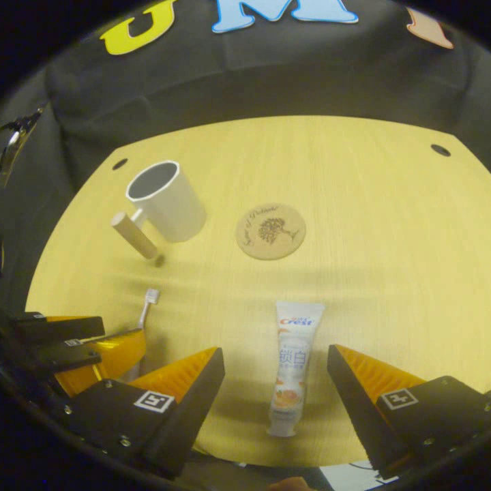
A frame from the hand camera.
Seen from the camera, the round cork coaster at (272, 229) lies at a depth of 26.8 cm.
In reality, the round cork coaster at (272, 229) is 8.5 cm wide.
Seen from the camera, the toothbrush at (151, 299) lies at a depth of 22.6 cm.
